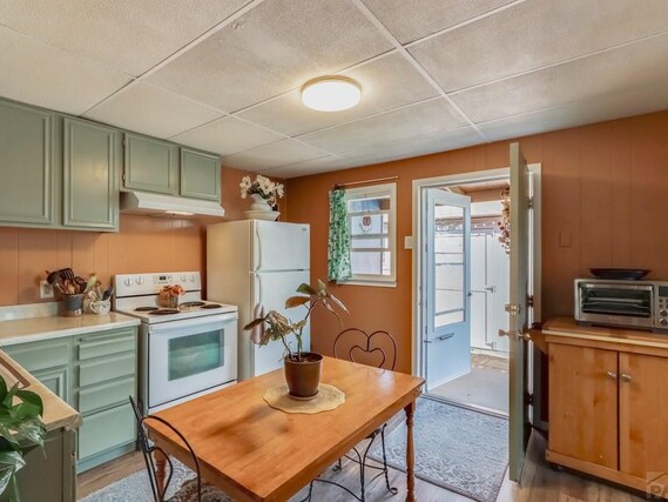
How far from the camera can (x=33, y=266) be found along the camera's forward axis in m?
2.45

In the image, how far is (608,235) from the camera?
2.64 m

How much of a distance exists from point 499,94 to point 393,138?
0.91 metres

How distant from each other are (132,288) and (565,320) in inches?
130

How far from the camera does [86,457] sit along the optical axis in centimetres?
220

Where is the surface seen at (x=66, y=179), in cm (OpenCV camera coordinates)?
(-180, -48, 235)

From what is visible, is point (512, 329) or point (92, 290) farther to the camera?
point (92, 290)

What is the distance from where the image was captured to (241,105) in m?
2.26

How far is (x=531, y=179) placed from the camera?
284cm

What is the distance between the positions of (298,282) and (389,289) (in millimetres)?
919

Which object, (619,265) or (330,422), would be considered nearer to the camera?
(330,422)

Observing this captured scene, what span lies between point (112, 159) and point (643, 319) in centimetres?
364

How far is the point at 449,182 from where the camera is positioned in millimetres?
3341

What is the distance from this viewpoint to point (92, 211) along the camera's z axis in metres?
2.50

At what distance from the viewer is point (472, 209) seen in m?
5.34

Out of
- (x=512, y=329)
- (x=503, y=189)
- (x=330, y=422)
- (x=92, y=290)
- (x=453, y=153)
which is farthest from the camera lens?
(x=503, y=189)

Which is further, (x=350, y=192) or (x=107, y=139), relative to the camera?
(x=350, y=192)

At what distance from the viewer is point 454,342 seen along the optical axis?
3.91 metres

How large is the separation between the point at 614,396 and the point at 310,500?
1.83 meters

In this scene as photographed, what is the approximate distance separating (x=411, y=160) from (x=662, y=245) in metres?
1.96

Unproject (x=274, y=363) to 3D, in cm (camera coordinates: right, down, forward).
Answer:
(-57, 105, 337)

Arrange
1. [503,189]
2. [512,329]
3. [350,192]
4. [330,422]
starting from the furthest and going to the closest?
[503,189]
[350,192]
[512,329]
[330,422]

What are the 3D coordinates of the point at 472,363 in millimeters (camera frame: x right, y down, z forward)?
(1720, 1407, 4617)
